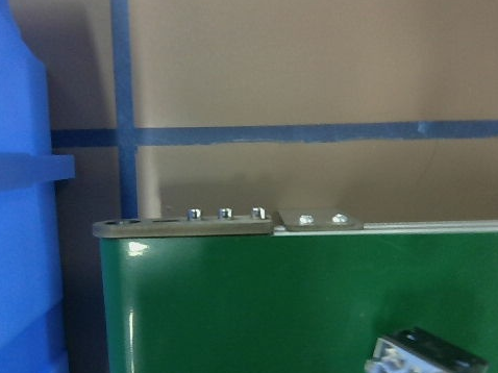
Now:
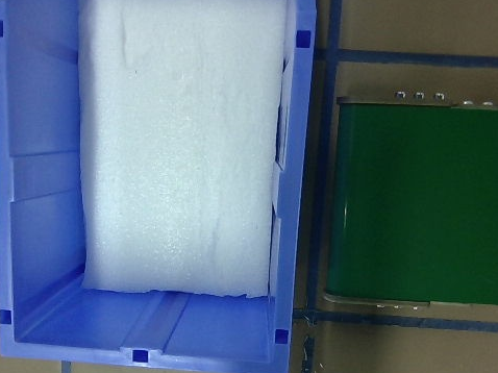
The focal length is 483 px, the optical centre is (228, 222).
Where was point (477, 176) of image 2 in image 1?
[330, 344]
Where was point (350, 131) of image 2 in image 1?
[110, 283]
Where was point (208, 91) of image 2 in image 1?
out of view
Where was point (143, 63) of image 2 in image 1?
out of view
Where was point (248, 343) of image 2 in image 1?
out of view
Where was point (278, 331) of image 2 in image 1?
out of view
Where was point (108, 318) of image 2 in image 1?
out of view
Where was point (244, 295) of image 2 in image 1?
out of view
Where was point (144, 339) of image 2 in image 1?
out of view
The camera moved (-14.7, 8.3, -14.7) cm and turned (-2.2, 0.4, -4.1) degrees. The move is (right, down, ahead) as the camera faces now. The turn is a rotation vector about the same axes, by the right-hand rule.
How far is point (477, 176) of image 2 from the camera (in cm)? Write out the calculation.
Match in image 1: (330, 344)
Lens distortion: small
Without the rotation = (330, 344) rotated by (2.2, -0.4, 4.1) degrees = (317, 331)
Disparity in x = 317 - 477 = -160 px
Pixels from centre = 317 - 228 = 89 px
Depth = (focal length · move right - pixels from centre · move ahead) / disparity = (483 · (-14.7) - 89 · (-14.7)) / (-160) = (-7100.1 - (-1308.3)) / (-160) = -5791.8 / (-160) = 36.2 cm
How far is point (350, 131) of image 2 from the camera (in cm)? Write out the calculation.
Match in image 1: (110, 283)
Lens distortion: small
Without the rotation = (110, 283) rotated by (2.2, -0.4, 4.1) degrees = (103, 256)
Disparity in x = 103 - 350 = -247 px
Pixels from centre = 103 - 228 = -125 px
Depth = (focal length · move right - pixels from centre · move ahead) / disparity = (483 · (-14.7) - (-125) · (-14.7)) / (-247) = (-7100.1 - 1837.5) / (-247) = -8937.6 / (-247) = 36.2 cm
